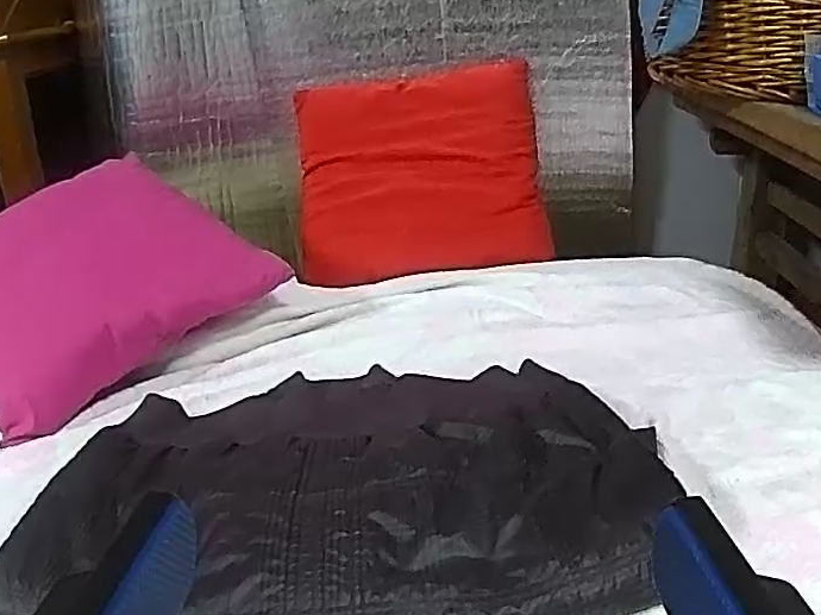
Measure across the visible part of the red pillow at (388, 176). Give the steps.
True span: about 39.5 cm
Edge pixels: (301, 188), (537, 158)
Span in pixels = sqrt((537 - 301)^2 + (188 - 158)^2) = 238 px
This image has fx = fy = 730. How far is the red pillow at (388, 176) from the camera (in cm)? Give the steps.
Distance = focal length * true span / span in pixels = 730 * 39.5 / 238 = 121.2 cm
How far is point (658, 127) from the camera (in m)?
1.30
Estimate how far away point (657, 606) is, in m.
0.46
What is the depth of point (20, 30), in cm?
107.3
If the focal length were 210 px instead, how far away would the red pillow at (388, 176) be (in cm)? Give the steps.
Distance = focal length * true span / span in pixels = 210 * 39.5 / 238 = 34.9 cm
